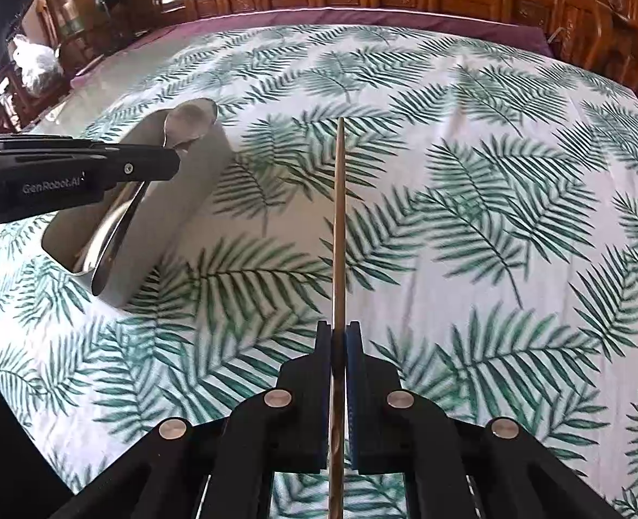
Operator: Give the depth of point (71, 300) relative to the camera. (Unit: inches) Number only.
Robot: 10.5
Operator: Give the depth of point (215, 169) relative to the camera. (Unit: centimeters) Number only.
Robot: 31.4
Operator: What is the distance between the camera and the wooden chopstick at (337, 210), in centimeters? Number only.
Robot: 15.5
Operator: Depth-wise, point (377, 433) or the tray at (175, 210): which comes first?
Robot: point (377, 433)
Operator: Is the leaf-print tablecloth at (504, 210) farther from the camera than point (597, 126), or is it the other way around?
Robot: point (597, 126)
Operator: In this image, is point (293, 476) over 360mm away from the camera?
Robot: no
